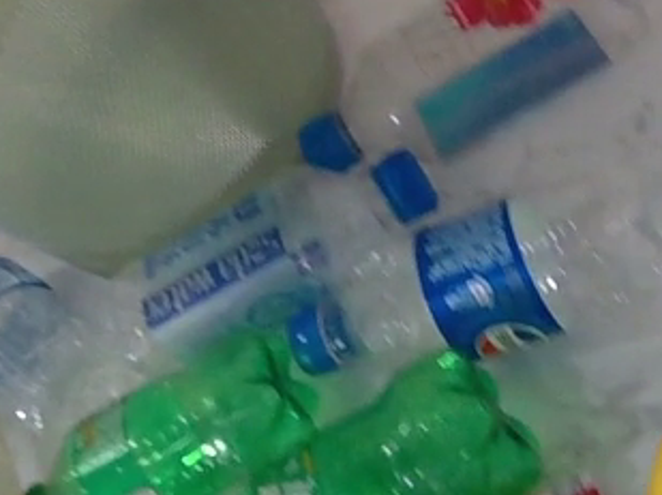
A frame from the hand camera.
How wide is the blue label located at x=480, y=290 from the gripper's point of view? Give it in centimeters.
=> 4.0 centimeters.
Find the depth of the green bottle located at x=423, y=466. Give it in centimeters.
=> 29.8 centimeters.
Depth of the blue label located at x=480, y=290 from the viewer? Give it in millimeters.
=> 314 millimeters.
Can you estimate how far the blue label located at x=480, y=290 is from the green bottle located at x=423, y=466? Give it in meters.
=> 0.067 meters.
